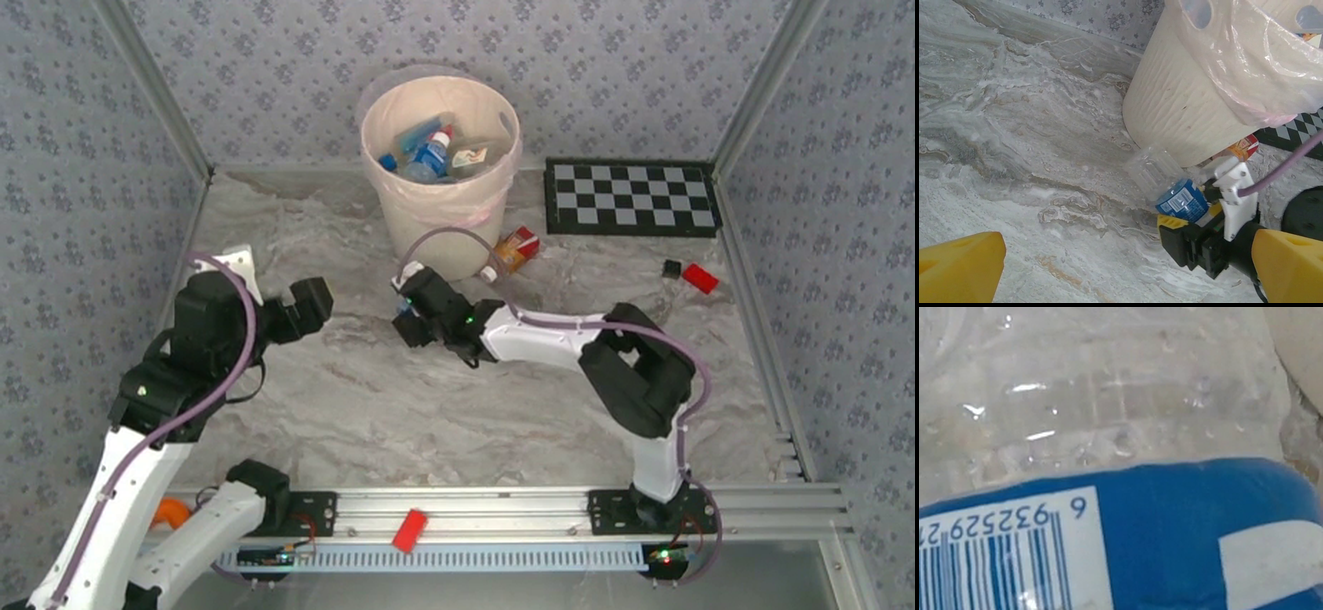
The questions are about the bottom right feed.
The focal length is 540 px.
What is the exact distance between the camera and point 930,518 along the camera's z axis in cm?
6.2

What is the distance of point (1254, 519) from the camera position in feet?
0.206

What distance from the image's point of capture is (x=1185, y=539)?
58mm

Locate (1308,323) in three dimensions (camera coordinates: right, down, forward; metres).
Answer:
(0.060, -0.043, 0.171)

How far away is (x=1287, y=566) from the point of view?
64 mm

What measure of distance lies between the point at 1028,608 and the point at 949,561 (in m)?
0.011

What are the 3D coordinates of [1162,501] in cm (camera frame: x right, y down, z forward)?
(0.4, 0.5, 5.8)

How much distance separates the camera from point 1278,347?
19.5 centimetres

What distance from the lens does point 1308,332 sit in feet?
0.566

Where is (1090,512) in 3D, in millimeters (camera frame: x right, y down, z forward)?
(-3, 6, 57)

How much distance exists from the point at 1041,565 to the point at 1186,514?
0.054ft

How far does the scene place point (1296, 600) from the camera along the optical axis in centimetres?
6.3

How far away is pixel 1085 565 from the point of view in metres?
0.055

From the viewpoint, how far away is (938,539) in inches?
2.36
